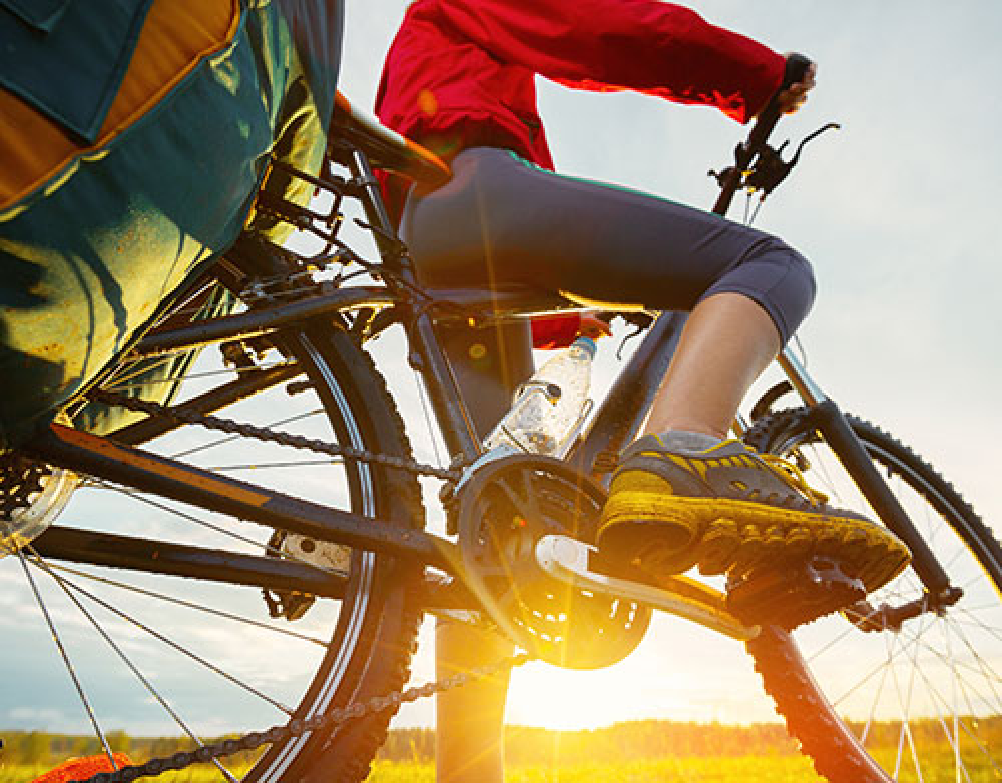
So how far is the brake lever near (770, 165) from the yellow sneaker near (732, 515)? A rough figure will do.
I get 58cm.

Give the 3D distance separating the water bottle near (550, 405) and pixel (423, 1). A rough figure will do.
45cm

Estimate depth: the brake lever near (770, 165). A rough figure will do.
Its depth is about 99cm.

